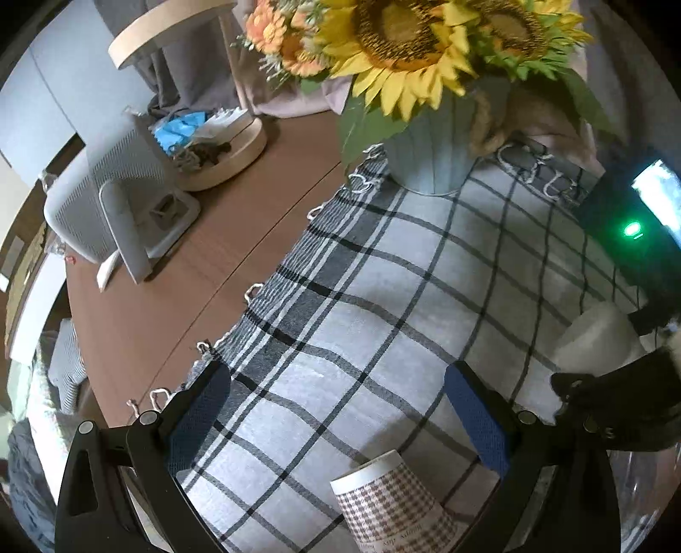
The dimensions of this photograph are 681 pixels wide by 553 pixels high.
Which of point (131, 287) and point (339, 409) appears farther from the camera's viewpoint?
point (131, 287)

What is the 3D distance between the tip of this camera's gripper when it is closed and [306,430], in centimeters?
9.8

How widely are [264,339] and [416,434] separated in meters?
0.15

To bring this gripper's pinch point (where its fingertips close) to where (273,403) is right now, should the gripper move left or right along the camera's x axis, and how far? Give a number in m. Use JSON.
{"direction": "left", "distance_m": 0.053}

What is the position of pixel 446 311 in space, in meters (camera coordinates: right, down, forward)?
(0.094, 0.020, 0.210)

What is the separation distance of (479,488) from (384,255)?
22.8 cm

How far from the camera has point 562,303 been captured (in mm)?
191

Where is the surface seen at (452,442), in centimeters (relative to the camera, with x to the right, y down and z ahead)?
(8.9, 12.0, 16.3)

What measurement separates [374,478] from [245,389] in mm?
131

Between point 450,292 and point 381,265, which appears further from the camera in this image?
point 381,265

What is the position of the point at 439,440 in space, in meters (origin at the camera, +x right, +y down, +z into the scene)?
(0.079, 0.118, 0.166)

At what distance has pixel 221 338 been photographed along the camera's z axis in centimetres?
23.1

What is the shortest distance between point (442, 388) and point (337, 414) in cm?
8.4

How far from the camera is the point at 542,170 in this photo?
236mm

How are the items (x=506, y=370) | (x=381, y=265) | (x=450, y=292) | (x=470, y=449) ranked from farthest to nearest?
(x=381, y=265) > (x=450, y=292) > (x=506, y=370) > (x=470, y=449)

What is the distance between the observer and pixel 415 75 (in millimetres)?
94

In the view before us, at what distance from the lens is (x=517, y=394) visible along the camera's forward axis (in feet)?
0.55

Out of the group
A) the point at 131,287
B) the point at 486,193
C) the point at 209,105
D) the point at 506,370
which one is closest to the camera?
the point at 506,370

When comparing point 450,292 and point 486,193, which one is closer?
point 450,292

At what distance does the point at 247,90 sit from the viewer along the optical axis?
0.36 meters

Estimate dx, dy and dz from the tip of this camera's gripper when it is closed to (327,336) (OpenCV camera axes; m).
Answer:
(-0.008, 0.005, 0.084)

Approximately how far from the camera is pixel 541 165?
0.769 ft

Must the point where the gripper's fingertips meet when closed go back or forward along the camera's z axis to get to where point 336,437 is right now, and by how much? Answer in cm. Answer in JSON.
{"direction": "forward", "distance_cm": 4.9}

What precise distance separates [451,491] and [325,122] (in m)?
0.51

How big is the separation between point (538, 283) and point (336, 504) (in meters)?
0.27

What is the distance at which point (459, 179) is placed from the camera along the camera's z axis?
0.25 meters

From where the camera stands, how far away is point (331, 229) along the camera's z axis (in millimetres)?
264
